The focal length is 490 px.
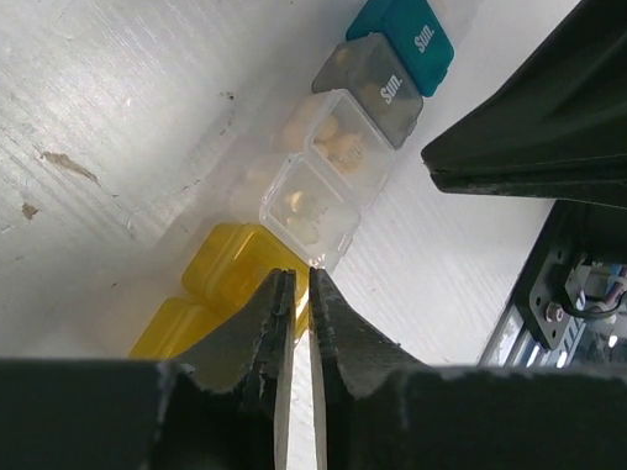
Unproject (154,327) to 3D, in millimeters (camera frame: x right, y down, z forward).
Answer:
(-49, 28, 148)

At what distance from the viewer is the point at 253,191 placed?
159 mm

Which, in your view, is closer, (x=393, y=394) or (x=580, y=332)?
(x=393, y=394)

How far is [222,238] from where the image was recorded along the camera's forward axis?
149 mm

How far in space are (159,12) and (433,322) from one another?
193 millimetres

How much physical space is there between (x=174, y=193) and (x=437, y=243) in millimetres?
145

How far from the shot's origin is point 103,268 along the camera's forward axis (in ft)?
0.463

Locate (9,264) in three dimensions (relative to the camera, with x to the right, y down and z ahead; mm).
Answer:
(-80, 8, 125)

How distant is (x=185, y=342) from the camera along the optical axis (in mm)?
138

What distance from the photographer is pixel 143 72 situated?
0.142 m

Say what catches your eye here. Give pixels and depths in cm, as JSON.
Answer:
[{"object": "yellow box", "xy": [227, 270], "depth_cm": 14.3}, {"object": "grey lid", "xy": [370, 85], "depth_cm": 17.4}, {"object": "teal box", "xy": [407, 32], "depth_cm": 18.2}]

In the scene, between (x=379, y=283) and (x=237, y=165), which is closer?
(x=237, y=165)

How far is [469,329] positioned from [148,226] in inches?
7.85

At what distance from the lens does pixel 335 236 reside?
6.74 inches

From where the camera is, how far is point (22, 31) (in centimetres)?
12.0

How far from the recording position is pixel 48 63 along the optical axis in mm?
125

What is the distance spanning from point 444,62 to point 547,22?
15.2 cm

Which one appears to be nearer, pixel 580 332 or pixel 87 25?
pixel 87 25
